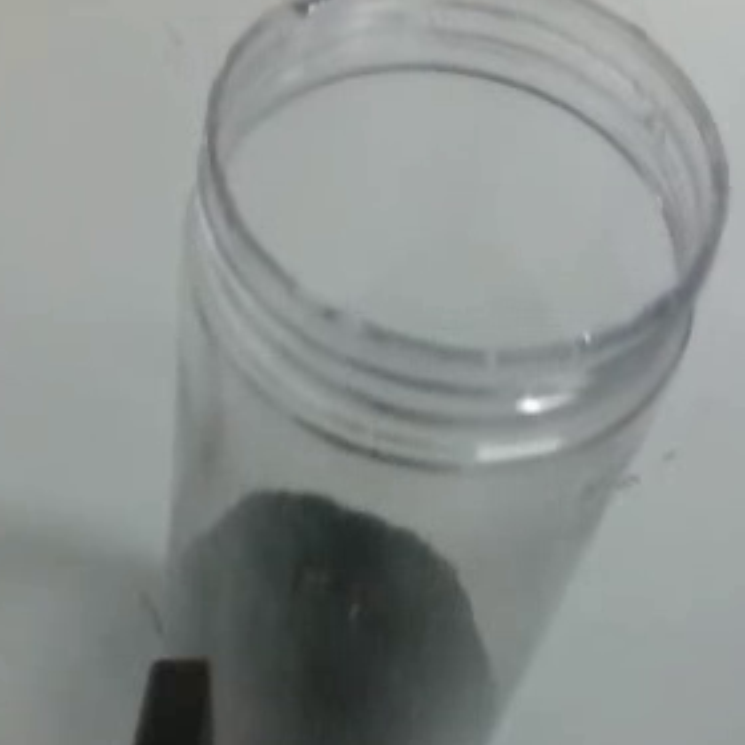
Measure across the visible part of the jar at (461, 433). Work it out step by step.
Physical size ≈ 5.9 cm
Endpoints: (179, 380), (628, 465)
Size in pixels = √((628 − 179)² + (465 − 380)²) = 457 px
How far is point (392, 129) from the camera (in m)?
0.201
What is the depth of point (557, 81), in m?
0.200
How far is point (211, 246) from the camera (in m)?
0.182
